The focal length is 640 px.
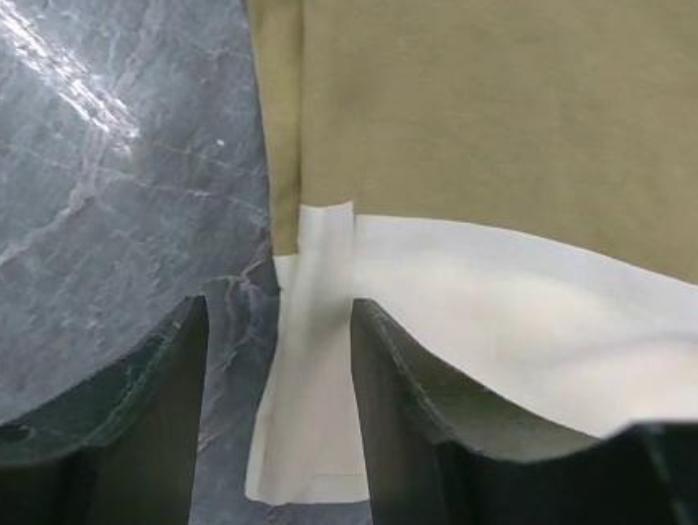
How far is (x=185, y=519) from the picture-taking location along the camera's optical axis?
11.7cm

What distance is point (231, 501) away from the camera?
7.01 inches

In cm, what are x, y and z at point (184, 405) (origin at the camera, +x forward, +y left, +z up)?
(11.4, 3.0, -2.6)

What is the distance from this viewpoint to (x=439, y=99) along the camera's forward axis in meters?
0.144

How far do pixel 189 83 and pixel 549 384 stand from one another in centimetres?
11.9

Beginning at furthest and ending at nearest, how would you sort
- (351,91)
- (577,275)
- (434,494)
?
(577,275)
(351,91)
(434,494)

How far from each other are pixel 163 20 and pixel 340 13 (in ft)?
0.133

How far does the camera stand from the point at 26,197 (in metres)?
0.145

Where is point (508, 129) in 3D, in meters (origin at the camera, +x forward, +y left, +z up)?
(0.149, -0.037, 0.031)

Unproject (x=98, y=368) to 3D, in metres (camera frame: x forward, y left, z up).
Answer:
(0.160, 0.065, -0.027)

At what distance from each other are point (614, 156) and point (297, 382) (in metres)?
0.093

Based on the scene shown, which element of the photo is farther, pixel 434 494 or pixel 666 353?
pixel 666 353

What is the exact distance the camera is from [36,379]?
15.8 centimetres

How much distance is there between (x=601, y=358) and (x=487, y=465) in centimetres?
12.8

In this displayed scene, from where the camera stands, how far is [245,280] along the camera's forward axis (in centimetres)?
16.0

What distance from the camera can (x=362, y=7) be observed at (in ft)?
0.444

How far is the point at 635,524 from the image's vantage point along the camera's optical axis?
0.038 m

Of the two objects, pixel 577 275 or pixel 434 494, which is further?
pixel 577 275

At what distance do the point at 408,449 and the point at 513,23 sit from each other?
10.0cm

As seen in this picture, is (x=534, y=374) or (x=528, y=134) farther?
(x=534, y=374)

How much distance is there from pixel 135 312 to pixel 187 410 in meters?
0.050

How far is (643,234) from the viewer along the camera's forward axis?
159 millimetres

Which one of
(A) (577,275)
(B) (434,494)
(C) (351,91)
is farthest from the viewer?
(A) (577,275)
